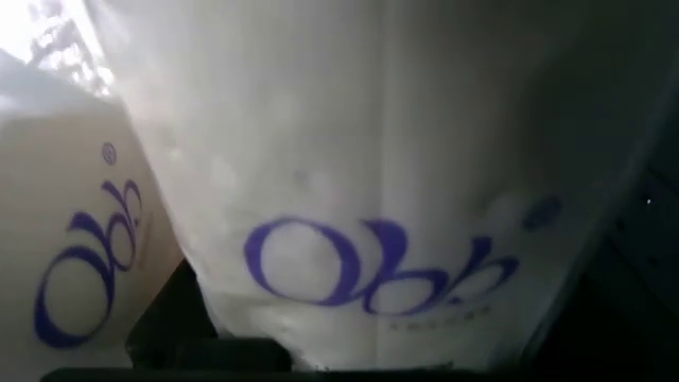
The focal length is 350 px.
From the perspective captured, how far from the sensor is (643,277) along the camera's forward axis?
0.621 feet

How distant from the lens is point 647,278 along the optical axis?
0.611 ft

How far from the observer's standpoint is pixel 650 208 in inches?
7.20
